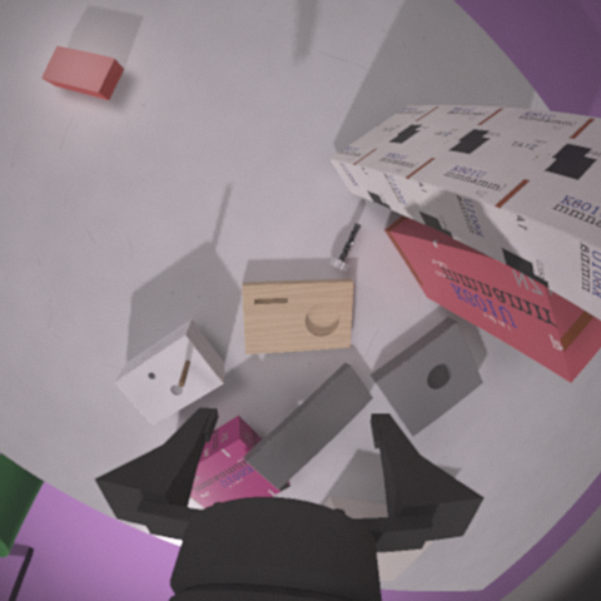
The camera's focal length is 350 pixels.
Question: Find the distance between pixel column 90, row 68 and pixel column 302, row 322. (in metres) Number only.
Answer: 0.24

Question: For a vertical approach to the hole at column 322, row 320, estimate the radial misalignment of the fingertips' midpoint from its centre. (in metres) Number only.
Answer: 0.04

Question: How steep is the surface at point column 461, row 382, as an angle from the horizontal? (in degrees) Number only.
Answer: 0

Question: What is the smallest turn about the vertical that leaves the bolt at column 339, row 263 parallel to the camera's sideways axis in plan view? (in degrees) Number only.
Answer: 65

